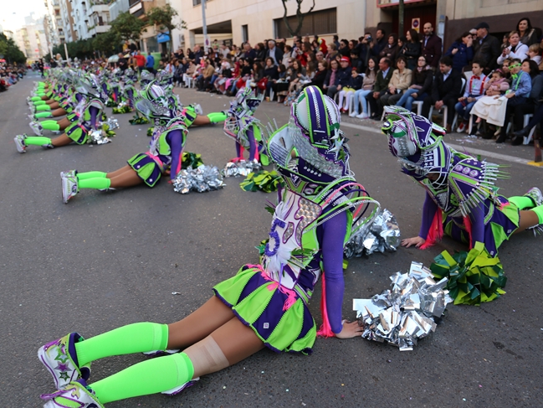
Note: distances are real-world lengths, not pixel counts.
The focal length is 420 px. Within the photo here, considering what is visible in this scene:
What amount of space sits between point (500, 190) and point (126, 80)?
10660 millimetres

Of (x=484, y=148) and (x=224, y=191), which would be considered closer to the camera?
(x=224, y=191)

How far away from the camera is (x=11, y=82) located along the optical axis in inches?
1487

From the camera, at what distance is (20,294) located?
325 cm

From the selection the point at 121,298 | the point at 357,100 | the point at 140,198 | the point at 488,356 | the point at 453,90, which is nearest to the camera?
the point at 488,356

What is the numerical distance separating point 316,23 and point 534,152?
1510 cm

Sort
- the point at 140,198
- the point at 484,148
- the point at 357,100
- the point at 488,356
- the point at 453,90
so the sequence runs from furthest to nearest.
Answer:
1. the point at 357,100
2. the point at 453,90
3. the point at 484,148
4. the point at 140,198
5. the point at 488,356

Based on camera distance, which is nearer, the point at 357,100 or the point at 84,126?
the point at 84,126

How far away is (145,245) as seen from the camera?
13.0ft

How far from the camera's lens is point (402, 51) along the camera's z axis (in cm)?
1007

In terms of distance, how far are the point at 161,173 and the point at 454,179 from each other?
387 cm

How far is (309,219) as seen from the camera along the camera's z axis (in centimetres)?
213

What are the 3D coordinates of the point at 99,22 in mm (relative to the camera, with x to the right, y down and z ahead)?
(-25999, -27410, 64124)

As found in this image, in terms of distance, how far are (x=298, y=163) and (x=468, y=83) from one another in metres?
7.33

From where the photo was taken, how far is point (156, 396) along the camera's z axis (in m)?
2.12

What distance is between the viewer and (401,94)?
9169 millimetres

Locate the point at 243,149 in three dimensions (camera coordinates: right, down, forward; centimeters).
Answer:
(-43, -83, 646)

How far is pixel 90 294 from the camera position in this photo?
125 inches

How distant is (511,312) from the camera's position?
2.68m

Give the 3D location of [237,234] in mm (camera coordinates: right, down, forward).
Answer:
(-333, 294, 4113)

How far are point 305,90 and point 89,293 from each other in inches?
90.3

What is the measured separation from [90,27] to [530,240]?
3119 inches

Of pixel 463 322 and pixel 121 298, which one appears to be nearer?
pixel 463 322
